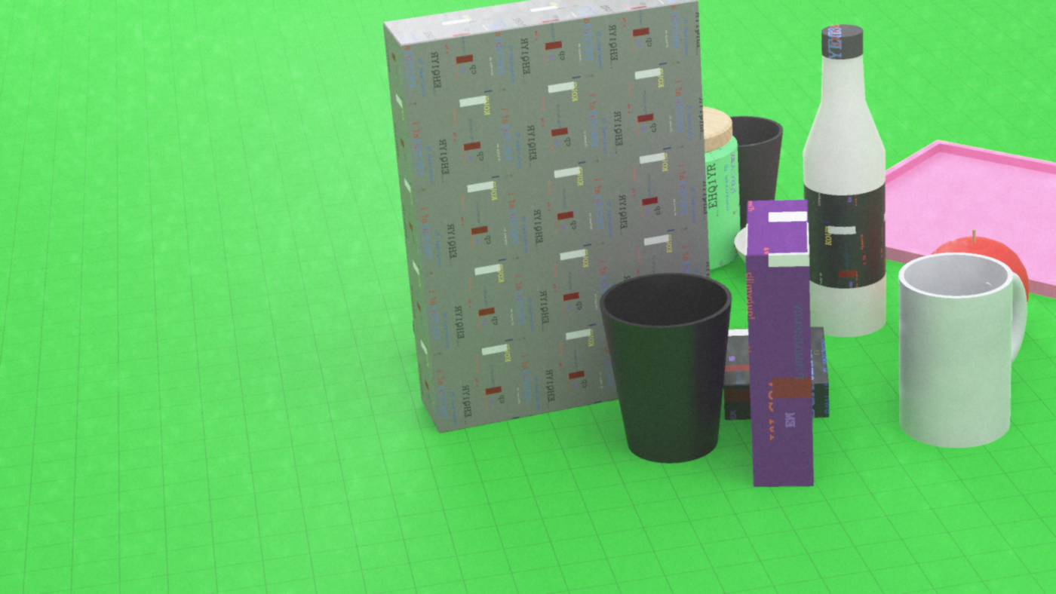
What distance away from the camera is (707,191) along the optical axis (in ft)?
5.751

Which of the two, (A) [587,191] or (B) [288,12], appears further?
(B) [288,12]

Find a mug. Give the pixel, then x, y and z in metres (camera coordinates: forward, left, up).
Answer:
(958, 347), at (1.462, -0.285, -0.034)

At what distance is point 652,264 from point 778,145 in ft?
1.055

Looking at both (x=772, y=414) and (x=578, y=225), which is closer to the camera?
(x=772, y=414)

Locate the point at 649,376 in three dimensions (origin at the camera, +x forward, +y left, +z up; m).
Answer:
(1.468, -0.080, -0.053)

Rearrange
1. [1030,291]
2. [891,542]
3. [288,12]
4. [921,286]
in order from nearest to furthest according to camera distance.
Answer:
1. [891,542]
2. [921,286]
3. [1030,291]
4. [288,12]

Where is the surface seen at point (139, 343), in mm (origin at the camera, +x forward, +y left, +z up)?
(1744, 306, -37)

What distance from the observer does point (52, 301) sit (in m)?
1.833

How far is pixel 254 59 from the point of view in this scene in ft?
7.869

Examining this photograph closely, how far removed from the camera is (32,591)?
4.620ft

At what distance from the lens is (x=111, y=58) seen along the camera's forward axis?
8.009 feet

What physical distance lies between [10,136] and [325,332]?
0.634m

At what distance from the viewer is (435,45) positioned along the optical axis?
145.5 cm

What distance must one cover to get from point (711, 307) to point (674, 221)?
75 millimetres

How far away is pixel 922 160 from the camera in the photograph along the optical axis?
197.1 centimetres

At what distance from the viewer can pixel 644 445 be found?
1502 mm

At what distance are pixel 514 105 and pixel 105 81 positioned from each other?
992mm
